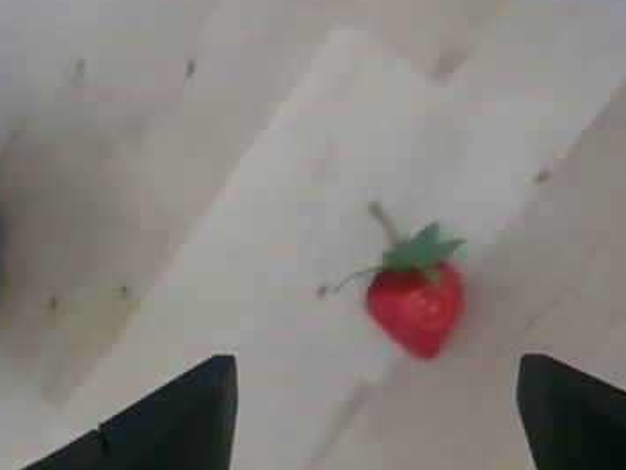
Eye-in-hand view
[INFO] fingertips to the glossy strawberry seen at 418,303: 0.073m
